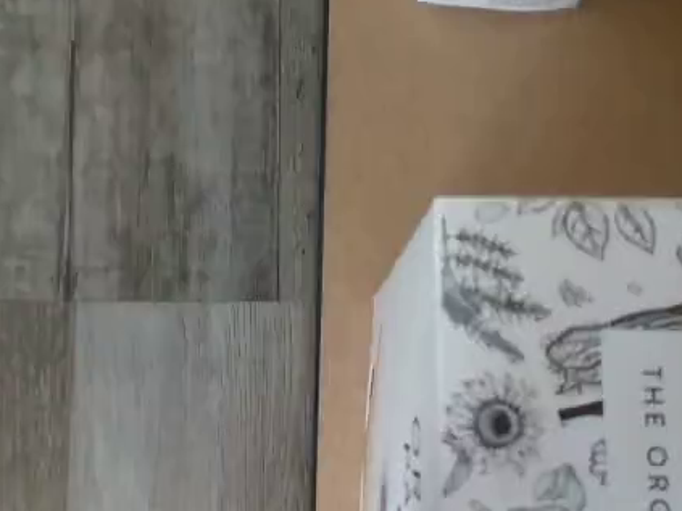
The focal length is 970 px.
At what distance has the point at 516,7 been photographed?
33.9 cm

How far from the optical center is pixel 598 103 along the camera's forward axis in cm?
34.3

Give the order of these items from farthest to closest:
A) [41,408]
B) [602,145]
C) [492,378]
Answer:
1. [41,408]
2. [602,145]
3. [492,378]

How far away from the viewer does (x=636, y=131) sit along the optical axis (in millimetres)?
341

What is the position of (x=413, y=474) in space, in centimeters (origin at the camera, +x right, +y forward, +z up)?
(1.2, 16.8, -3.8)

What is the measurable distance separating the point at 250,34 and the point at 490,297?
0.297 metres

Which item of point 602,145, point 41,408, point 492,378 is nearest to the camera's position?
point 492,378

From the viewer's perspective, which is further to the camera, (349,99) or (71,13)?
(71,13)

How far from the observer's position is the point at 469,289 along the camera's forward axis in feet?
0.493

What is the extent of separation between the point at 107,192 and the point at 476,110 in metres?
0.162

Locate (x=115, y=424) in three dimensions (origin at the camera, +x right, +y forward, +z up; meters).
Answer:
(-0.090, 0.395, -0.068)

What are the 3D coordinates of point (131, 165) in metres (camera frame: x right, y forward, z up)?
(-0.088, 0.410, 0.038)

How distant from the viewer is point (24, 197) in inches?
15.99

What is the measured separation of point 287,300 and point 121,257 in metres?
0.071

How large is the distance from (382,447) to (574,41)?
0.598ft

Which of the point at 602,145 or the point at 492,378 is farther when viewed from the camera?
the point at 602,145

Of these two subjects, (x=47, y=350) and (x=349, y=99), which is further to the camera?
(x=47, y=350)

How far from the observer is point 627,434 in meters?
0.144

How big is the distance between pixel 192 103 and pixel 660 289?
29.8 centimetres

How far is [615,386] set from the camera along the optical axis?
14.6cm

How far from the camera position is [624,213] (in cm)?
15.1

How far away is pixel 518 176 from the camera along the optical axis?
1.110ft
